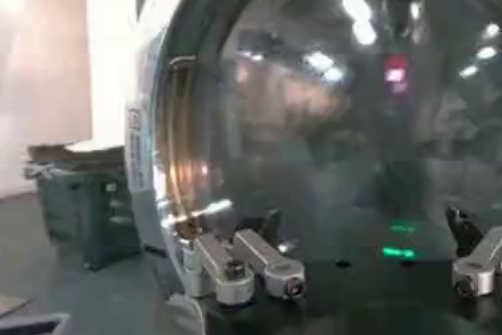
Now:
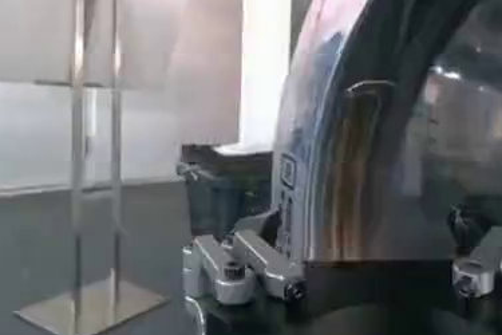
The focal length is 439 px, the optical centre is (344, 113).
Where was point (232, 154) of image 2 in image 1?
[86, 151]
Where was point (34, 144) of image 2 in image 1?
out of view
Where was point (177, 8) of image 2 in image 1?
[13, 6]
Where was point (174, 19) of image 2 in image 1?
[11, 17]
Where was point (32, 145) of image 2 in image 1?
out of view
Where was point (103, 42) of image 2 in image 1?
out of view
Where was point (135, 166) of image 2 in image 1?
out of view
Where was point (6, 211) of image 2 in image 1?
out of view
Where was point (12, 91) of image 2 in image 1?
out of view
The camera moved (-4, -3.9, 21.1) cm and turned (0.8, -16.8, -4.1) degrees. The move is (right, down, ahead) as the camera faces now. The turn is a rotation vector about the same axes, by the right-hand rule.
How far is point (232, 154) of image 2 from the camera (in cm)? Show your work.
Same point in image 1: (86, 151)
Lens distortion: small
Corrected for the turn = (86, 151) rotated by (-0.8, 16.8, 4.1) degrees = (235, 140)
Parallax in y = 140 - 154 = -14 px
Pixels from centre = 140 - 113 = 27 px
Depth = (focal length * move down - pixels from centre * move ahead) / parallax = (439 * (-3.9) - 27 * 21.1) / (-14) = (-1712.1 - 569.7) / (-14) = -2281.8 / (-14) = 163.0 cm
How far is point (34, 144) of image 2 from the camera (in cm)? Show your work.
Same point in image 1: out of view, so can't triangulate
Depth ≈ 259.2 cm
